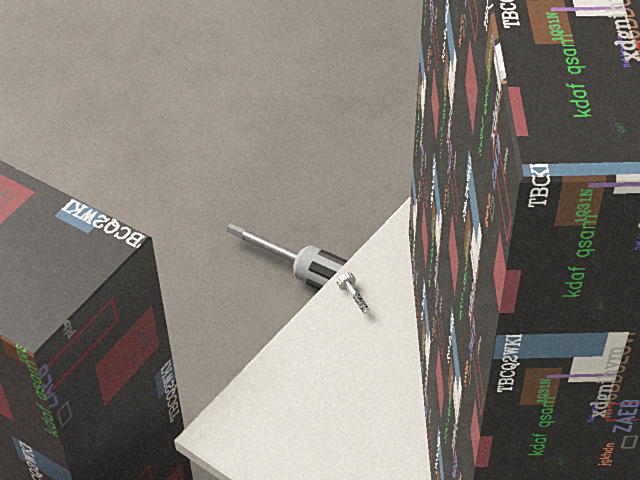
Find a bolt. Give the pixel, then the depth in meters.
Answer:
[348, 285], 0.470 meters

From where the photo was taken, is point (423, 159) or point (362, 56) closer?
point (423, 159)

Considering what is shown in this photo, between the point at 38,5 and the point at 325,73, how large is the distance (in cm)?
19.5

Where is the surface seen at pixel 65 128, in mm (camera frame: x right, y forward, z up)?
(-147, 715, 64)

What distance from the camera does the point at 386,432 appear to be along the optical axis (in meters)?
0.433

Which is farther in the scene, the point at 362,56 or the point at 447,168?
the point at 362,56

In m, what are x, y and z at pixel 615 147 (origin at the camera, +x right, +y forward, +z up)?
(0.055, 0.231, 0.017)

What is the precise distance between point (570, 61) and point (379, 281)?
0.238 metres

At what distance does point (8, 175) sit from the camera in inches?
17.92

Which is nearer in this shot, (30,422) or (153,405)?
(30,422)

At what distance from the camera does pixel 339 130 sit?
71.2 cm

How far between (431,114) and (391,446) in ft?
0.388

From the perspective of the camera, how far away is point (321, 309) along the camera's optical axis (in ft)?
1.538

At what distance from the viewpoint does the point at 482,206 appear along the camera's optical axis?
0.906 ft

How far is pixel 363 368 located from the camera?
0.451m

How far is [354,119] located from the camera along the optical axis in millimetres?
718

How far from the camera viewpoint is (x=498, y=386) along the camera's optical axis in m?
0.275

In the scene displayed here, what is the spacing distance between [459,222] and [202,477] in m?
0.282
